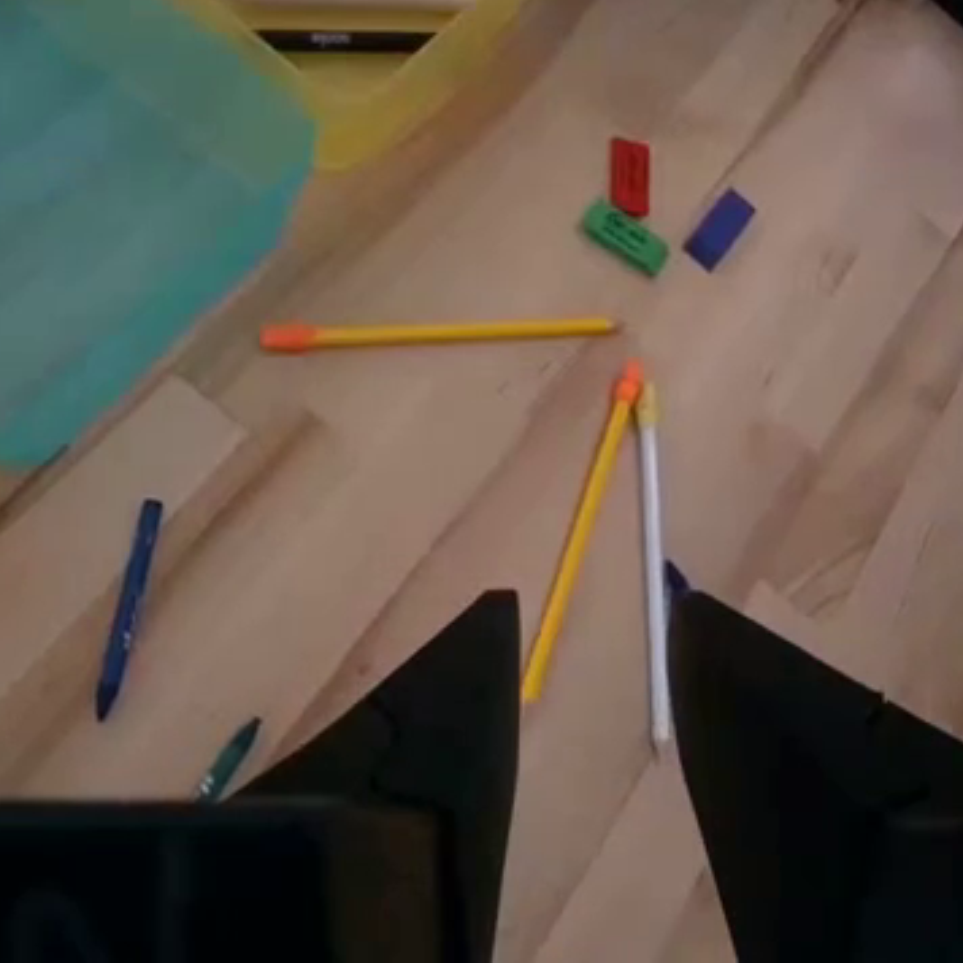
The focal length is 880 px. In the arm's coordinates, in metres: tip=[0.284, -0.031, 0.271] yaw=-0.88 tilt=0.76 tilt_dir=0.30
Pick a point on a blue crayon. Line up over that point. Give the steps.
Blue crayon: at (131, 607)
Going straight down, the gripper lands at: (320, 746)
Gap right in the picture ≈ -0.079 m
Gap up in the picture ≈ 0.052 m
Picture right, in the arm's axes = (cos(yaw), sin(yaw)) = (cos(-0.88), sin(-0.88)) = (0.637, -0.771)
Picture up, in the arm's axes = (-sin(yaw), cos(yaw)) = (0.771, 0.637)
Move = gap right × picture right + gap up × picture up = -0.079 × (0.637, -0.771) + 0.052 × (0.771, 0.637) = (-0.010, 0.094) m
New position = tip + move = (0.284, -0.031) + (-0.010, 0.094) = (0.274, 0.063) m
Length of the move = √((-0.010)² + 0.094²) = 0.095 m
Lined up already (within 0.02 m)? 0.095 ≥ 0.02, so no
